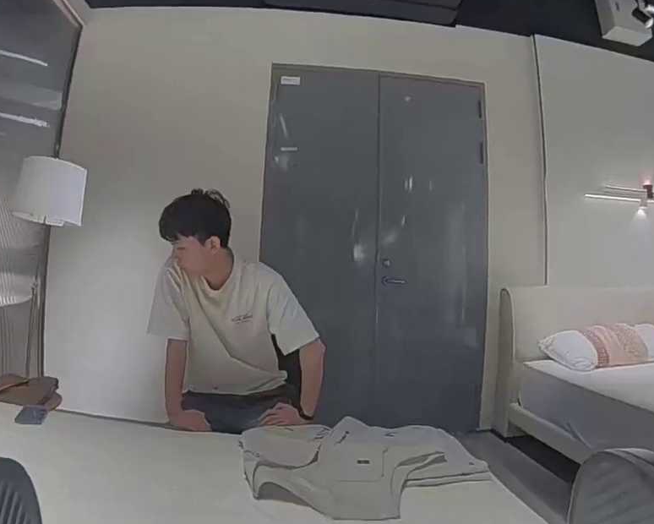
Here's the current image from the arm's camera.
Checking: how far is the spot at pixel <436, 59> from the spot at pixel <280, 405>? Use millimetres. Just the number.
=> 2545
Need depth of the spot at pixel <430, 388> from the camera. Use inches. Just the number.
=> 116.3
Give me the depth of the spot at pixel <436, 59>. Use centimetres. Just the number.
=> 304.7
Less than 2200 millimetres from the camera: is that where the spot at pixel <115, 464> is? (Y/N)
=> Y
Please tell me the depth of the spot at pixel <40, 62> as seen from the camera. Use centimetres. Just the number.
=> 240.4
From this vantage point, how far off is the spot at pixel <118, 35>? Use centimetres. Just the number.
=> 286.0
